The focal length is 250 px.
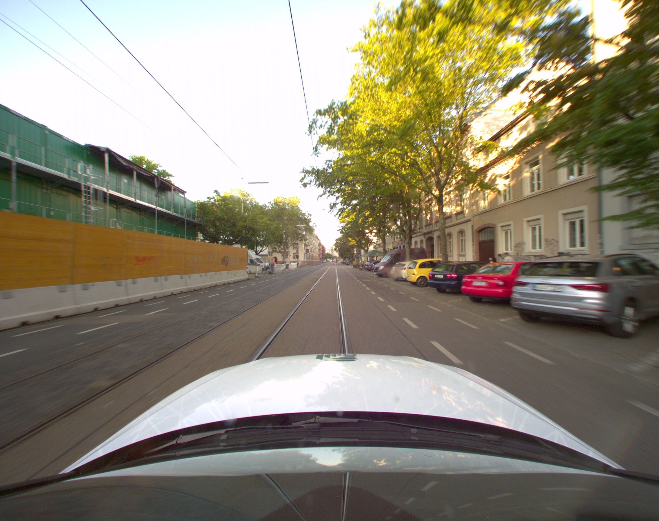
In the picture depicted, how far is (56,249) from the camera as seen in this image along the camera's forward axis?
25.7ft

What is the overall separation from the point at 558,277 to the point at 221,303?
10077mm

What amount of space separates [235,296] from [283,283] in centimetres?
656

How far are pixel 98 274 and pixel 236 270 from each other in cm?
1292

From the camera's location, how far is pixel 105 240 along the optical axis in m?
9.41

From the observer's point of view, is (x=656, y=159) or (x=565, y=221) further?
(x=565, y=221)

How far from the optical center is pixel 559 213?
1173cm

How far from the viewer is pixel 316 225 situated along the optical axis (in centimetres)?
7624

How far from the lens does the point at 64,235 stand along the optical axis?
803 cm

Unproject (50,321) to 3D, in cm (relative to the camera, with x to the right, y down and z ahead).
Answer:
(-819, 177, 749)

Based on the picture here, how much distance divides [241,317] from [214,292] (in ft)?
25.4

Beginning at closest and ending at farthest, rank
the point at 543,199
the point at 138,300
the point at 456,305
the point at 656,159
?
the point at 656,159 → the point at 456,305 → the point at 138,300 → the point at 543,199

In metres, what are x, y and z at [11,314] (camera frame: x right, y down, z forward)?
(-8.36, 1.41, 6.71)

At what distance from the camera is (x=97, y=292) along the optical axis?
30.0 feet

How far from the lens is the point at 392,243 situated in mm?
46546

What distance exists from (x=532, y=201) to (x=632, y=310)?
418 inches

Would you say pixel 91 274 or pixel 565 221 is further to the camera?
pixel 565 221

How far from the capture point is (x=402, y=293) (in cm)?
1187

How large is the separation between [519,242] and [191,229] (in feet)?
102

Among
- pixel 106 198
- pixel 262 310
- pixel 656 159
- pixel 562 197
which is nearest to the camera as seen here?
pixel 656 159

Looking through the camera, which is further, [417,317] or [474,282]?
[474,282]

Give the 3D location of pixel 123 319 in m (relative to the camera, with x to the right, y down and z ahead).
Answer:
(-6.02, 1.70, 7.44)

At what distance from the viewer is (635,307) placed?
484cm
